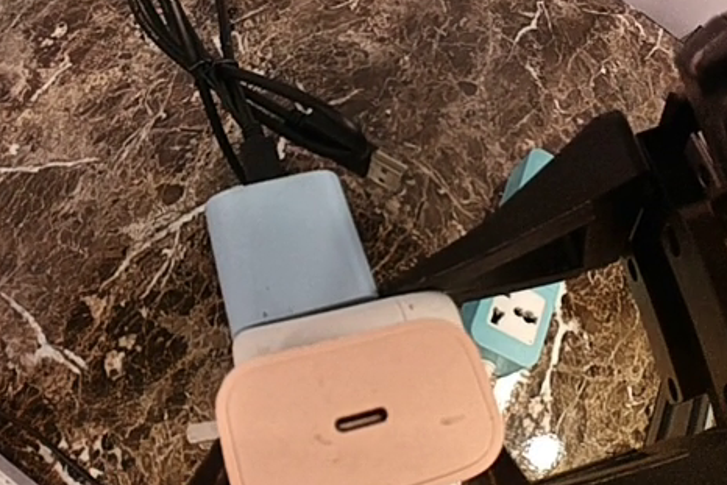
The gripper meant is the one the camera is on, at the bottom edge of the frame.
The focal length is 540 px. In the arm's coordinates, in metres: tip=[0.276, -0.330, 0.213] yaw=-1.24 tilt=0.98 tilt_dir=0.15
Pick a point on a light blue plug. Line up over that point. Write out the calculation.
Light blue plug: at (507, 325)
Spot straight below the gripper: (363, 462)
Offset right in the image ≈ 0.133 m
Offset up in the image ≈ 0.077 m
Image right, in the arm's axes = (cos(yaw), sin(yaw)) = (cos(-1.24), sin(-1.24)) = (0.325, -0.946)
Image up, in the arm's axes = (-sin(yaw), cos(yaw)) = (0.946, 0.325)
Move = offset right * image right + offset up * image up = 0.133 * (0.325, -0.946) + 0.077 * (0.946, 0.325) = (0.116, -0.101) m
Goal = tip + move = (0.276, -0.330) + (0.116, -0.101) = (0.392, -0.431) m
Distance to move = sqrt(0.116^2 + (-0.101)^2) = 0.154 m
Already lined up (within 0.02 m)? 0.154 >= 0.02, so no
